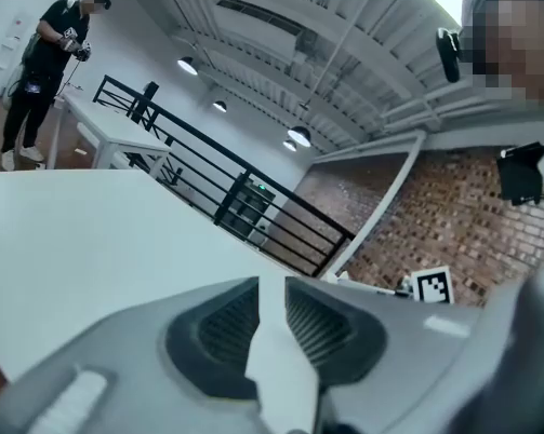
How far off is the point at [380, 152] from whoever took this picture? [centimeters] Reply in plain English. The point at [380, 152] sits 232.3 centimeters from the camera.
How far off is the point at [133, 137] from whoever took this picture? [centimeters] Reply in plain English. From the lens, the point at [133, 137] is about 68.2 centimeters away.
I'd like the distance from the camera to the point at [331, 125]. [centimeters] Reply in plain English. From where the picture was taken, the point at [331, 125] is about 352.1 centimeters away.
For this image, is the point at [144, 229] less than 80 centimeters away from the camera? Yes
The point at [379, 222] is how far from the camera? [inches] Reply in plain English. The estimated depth of the point at [379, 222] from the camera is 66.4 inches.
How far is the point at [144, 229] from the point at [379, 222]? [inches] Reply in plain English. Measured in 3D, the distance from the point at [144, 229] to the point at [379, 222] is 80.1 inches.
